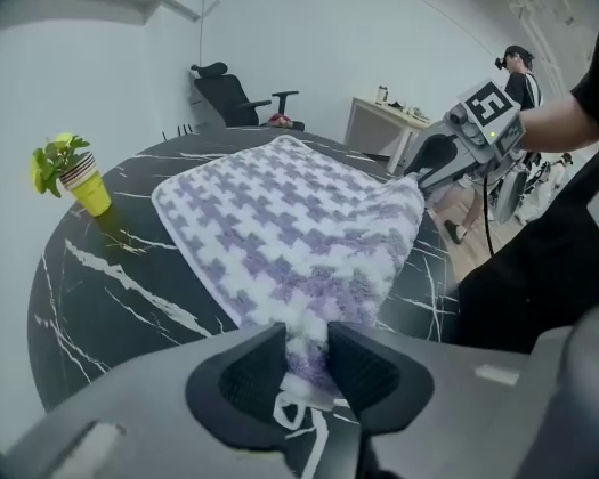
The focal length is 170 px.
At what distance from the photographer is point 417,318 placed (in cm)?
16.0

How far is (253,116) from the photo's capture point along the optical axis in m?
1.312

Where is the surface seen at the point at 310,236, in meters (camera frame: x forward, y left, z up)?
(0.209, -0.014, 0.004)

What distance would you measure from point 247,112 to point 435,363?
135.5 centimetres

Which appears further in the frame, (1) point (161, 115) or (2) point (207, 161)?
(1) point (161, 115)

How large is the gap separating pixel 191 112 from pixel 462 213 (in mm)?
3070

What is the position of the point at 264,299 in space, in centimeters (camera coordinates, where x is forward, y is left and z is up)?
(15.8, 3.4, -5.7)

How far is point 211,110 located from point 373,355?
1979 millimetres

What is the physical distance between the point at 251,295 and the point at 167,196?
0.226 meters

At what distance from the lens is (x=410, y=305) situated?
17.1cm

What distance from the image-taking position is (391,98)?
151.9cm

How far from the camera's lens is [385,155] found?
207.7 centimetres

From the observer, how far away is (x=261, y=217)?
0.222 meters

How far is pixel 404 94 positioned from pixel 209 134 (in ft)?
7.552

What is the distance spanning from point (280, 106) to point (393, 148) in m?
1.585

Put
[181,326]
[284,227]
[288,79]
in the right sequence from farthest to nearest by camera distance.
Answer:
[288,79] → [284,227] → [181,326]

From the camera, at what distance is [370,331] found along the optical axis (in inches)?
3.49

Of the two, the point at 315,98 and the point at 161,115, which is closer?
the point at 161,115

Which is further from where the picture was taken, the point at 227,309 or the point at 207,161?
the point at 207,161

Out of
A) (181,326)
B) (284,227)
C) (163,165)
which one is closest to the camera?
(181,326)

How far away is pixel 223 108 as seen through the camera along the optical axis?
108.5 centimetres

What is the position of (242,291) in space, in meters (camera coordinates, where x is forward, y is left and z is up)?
(0.161, 0.056, -0.051)

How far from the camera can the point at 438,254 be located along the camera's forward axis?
0.736 ft
